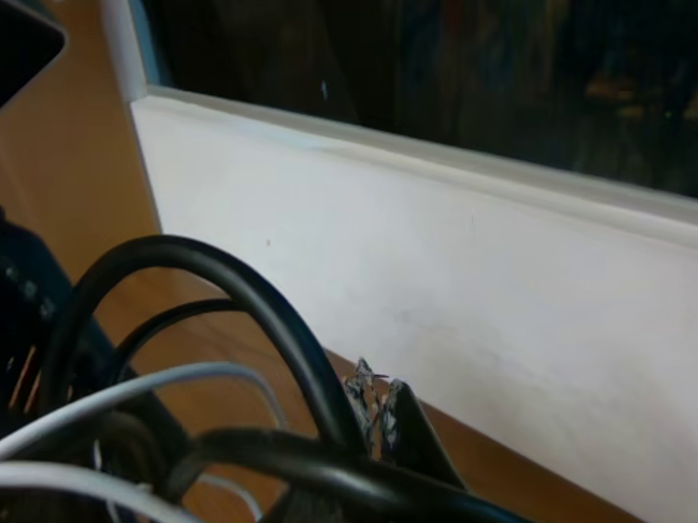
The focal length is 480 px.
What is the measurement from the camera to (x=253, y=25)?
0.69 m

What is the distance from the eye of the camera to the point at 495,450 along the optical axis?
64.1 centimetres

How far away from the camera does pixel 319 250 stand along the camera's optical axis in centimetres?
72.7

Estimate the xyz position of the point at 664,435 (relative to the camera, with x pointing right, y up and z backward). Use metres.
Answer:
(0.333, -0.184, -0.488)

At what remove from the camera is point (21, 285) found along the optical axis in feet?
0.43

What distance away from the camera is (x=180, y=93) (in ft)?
2.81

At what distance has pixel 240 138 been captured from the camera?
738 millimetres

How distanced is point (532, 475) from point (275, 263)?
19.66 inches

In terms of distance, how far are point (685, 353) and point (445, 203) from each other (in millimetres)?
280

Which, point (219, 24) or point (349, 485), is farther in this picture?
point (219, 24)

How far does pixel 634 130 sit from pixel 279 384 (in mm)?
589

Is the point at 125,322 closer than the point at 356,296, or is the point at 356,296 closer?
the point at 356,296

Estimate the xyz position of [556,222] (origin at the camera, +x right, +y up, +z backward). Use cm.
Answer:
(20.7, 3.9, -46.8)

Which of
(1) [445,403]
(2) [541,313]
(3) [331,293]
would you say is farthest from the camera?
(3) [331,293]

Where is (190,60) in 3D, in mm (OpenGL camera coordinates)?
(-268, 340, -812)

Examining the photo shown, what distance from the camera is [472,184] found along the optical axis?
1.699 ft

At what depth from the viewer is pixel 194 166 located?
2.799 feet

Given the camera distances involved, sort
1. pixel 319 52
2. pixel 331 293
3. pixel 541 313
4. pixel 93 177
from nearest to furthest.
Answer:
pixel 541 313 → pixel 319 52 → pixel 331 293 → pixel 93 177

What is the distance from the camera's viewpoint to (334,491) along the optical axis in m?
0.06

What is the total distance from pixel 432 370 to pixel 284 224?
31.8 centimetres

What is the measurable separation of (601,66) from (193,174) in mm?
675

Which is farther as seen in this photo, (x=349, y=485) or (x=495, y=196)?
(x=495, y=196)

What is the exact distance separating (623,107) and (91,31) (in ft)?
2.72
